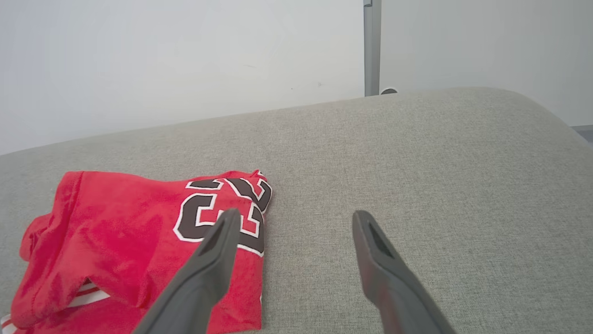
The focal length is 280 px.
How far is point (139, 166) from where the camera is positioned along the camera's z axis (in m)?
0.375

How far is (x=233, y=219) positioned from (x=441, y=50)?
709mm

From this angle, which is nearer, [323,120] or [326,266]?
[326,266]

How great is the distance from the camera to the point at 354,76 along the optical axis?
0.648 meters

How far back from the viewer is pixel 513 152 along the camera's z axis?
29.4cm

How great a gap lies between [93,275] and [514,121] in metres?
0.453

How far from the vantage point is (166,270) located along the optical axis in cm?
19.1

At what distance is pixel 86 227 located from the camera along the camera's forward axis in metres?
0.242

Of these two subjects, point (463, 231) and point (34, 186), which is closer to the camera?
point (463, 231)

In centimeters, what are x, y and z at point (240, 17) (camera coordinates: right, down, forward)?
(-11.3, -29.9, 59.0)

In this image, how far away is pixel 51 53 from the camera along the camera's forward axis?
0.641 meters

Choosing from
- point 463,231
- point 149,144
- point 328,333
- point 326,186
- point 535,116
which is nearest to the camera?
point 328,333

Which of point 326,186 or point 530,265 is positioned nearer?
point 530,265

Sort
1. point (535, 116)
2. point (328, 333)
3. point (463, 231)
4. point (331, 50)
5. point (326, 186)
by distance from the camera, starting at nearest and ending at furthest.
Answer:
point (328, 333) < point (463, 231) < point (326, 186) < point (535, 116) < point (331, 50)

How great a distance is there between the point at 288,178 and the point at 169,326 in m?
0.245

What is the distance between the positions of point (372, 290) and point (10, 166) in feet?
2.179

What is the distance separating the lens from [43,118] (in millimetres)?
737

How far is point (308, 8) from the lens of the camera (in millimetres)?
575

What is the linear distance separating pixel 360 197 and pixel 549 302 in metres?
0.152

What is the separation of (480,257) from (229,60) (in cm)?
59.8

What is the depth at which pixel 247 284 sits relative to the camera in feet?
0.614

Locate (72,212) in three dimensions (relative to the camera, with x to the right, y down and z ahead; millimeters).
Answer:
(-212, 43, 258)

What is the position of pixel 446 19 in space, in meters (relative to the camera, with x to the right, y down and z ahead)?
(0.314, -0.307, 0.614)
